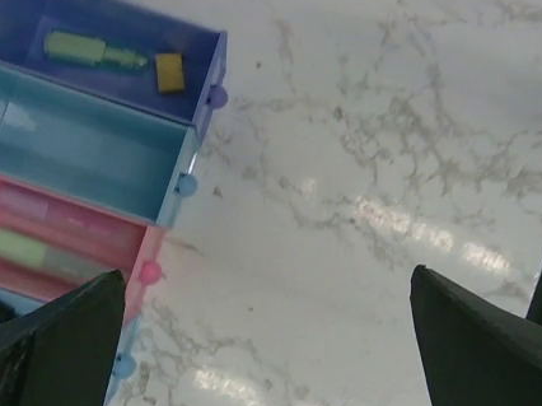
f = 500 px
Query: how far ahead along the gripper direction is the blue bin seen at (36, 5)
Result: 310 mm.
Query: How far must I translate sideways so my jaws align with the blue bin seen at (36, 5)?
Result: 189 mm left.
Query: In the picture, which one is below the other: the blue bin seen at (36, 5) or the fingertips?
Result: The fingertips.
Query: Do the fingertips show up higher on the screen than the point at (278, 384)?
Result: Yes.
